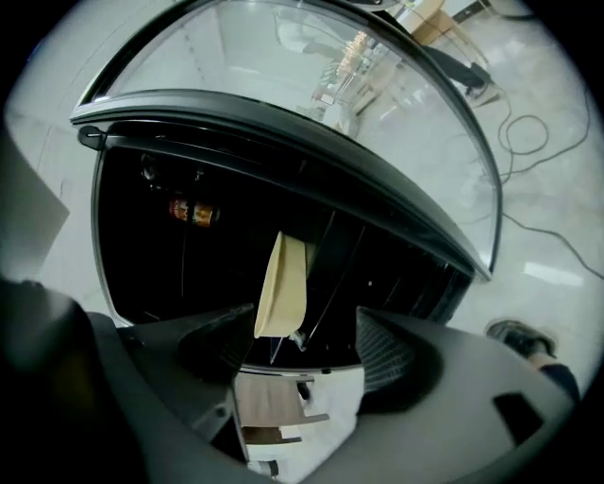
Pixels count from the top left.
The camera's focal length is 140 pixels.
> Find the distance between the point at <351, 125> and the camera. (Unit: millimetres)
1722 millimetres
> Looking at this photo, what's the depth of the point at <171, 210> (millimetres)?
249 millimetres
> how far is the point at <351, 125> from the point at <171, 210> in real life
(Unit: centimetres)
242.9 centimetres
